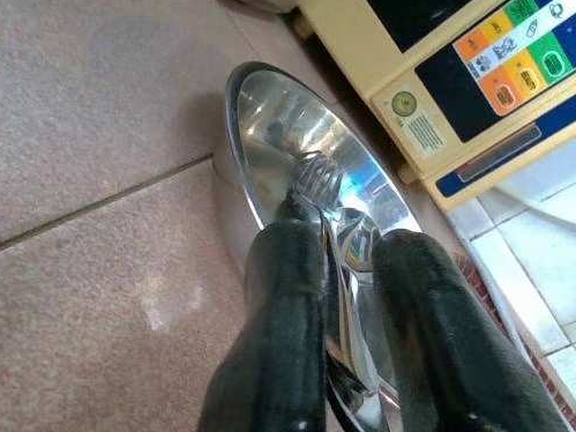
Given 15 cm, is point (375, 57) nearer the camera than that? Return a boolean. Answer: false
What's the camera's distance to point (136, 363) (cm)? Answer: Somewhere near 11.3 cm.
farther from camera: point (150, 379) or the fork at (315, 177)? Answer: I'd go with the fork at (315, 177).
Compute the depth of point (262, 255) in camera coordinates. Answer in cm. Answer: Its depth is about 9.5 cm.
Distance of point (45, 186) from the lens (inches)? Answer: Roughly 4.7 in.
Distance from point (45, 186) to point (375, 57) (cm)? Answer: My estimate is 28.5 cm.
